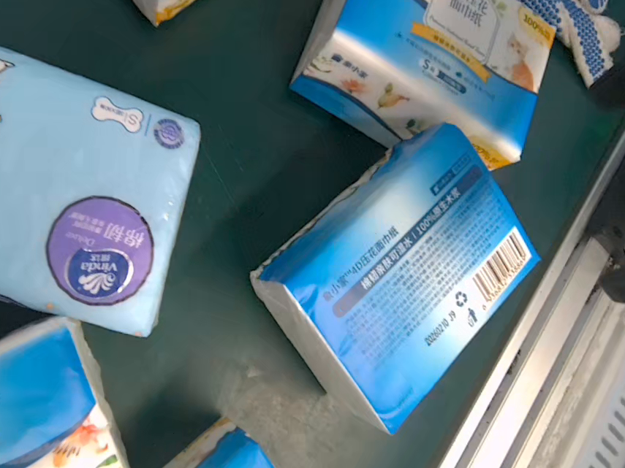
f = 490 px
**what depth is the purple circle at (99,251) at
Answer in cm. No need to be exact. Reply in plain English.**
Relative to the camera, the purple circle at (99,251) sits at a depth of 21 cm.

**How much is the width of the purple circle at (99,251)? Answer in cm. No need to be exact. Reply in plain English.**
A gripper closing on the purple circle at (99,251) needs an opening of about 4 cm.

